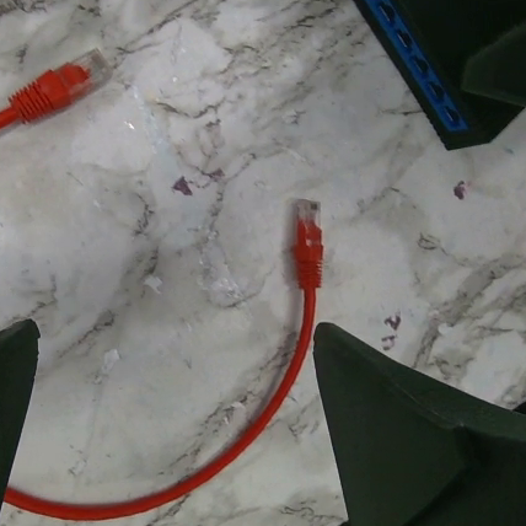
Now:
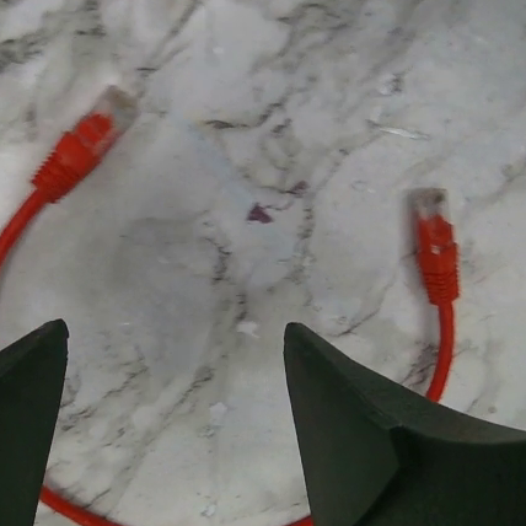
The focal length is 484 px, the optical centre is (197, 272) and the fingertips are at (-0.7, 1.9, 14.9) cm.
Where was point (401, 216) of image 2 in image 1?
[286, 218]
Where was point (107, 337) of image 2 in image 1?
[28, 261]
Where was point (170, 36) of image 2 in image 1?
[147, 33]
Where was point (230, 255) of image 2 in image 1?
[153, 213]
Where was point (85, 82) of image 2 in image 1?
[73, 44]
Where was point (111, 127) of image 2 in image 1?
[89, 78]
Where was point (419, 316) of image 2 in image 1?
[288, 305]
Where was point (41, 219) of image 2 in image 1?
[1, 138]
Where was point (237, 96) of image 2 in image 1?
[185, 91]
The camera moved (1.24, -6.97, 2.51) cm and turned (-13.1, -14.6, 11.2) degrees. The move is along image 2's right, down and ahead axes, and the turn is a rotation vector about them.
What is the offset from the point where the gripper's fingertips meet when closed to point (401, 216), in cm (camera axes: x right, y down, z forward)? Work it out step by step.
Match in image 1: (286, 218)
Lens distortion: small
With the camera's turn undone = (286, 218) rotated by (13.1, 14.6, -11.2) degrees = (406, 59)
Parallax in y = 59 − 216 = -157 px
Pixels from centre = 59 − 272 = -213 px
Depth = (focal length × move down − pixels from centre × move ahead) / parallax = (484 × (-6.97) − (-213) × 2.51) / (-157) = (-3373.48 − (-534.63)) / (-157) = -2838.85 / (-157) = 18.1 cm
Right of the camera = (x − centre x) × depth / focal length = (401 − 197) × 18.1 / 484 = 7.6 cm
Down from the camera = (y − centre y) × depth / focal length = (216 − 272) × 18.1 / 484 = -2.1 cm
From the fingertips = (right, down, depth) − fingertips = (7.6, -2.1, 18.1) − (-0.7, 1.9, 14.9) = (8.3, -4.0, 3.2) cm
Between the fingers? no
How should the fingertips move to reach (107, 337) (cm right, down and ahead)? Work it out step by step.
Match in image 1: (28, 261)
Lens distortion: small
With the camera's turn undone = (28, 261) rotated by (13.1, 14.6, -11.2) degrees = (145, 172)
Parallax in y = 172 − 337 = -165 px
Pixels from centre = 172 − 272 = -100 px
Depth = (focal length × move down − pixels from centre × move ahead) / parallax = (484 × (-6.97) − (-100) × 2.51) / (-165) = (-3373.48 − (-251)) / (-165) = -3122.48 / (-165) = 18.9 cm
Right of the camera = (x − centre x) × depth / focal length = (107 − 197) × 18.9 / 484 = -3.5 cm
Down from the camera = (y − centre y) × depth / focal length = (337 − 272) × 18.9 / 484 = 2.5 cm
From the fingertips = (right, down, depth) − fingertips = (-3.5, 2.5, 18.9) − (-0.7, 1.9, 14.9) = (-2.8, 0.6, 4.0) cm
Between the fingers? no
